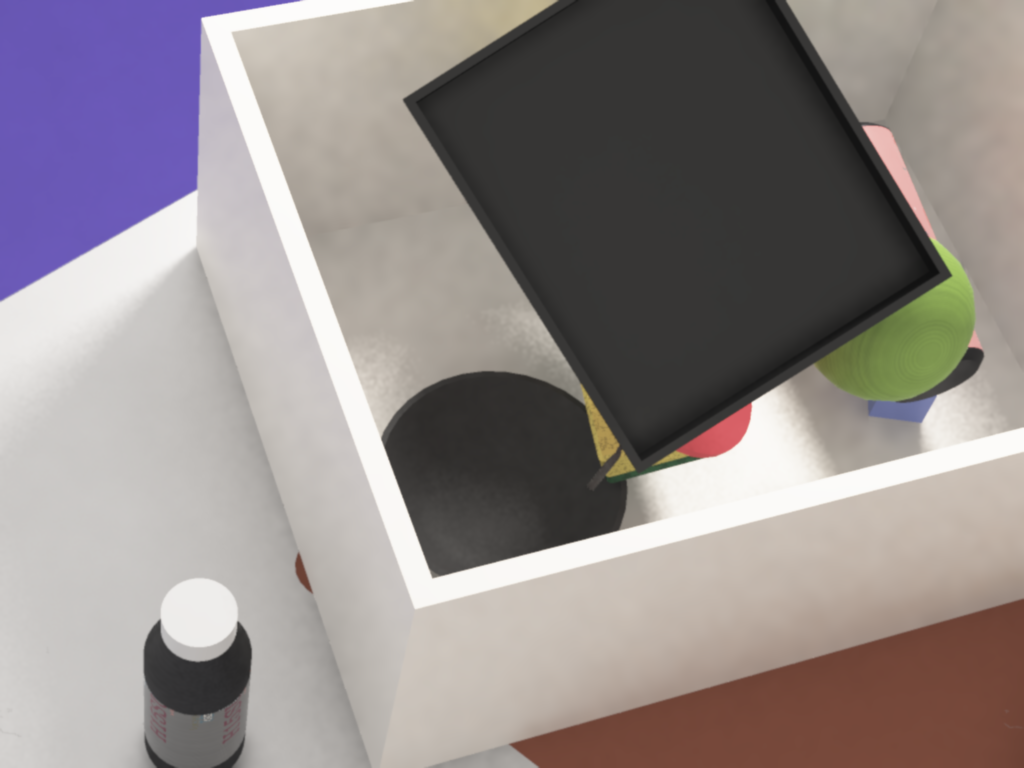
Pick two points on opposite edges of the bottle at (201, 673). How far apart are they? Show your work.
Real size ~ 4.3 cm
Edge pixels: (143, 673), (250, 673)
Size in pixels = 250 - 143 = 107 px
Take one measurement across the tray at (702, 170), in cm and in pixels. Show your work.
Real size ~ 15.5 cm
Edge pixels: (520, 286), (837, 86)
Size in pixels = sqrt((837 - 520)**2 + (286 - 86)**2) = 375 px
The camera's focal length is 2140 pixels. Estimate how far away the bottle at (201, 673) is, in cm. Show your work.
Distance from the camera = focal length * real size / size in pixels = 2140 * 4.3 / 107 = 86.0 cm
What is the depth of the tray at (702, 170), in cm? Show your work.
Distance from the camera = focal length * real size / size in pixels = 2140 * 15.5 / 375 = 88.5 cm
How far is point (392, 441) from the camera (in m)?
1.004
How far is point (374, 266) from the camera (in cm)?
109.0
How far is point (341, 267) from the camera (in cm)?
108.6
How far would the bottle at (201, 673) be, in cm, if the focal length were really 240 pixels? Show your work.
Distance from the camera = focal length * real size / size in pixels = 240 * 4.3 / 107 = 9.6 cm
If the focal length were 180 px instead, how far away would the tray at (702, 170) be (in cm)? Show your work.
Distance from the camera = focal length * real size / size in pixels = 180 * 15.5 / 375 = 7.4 cm
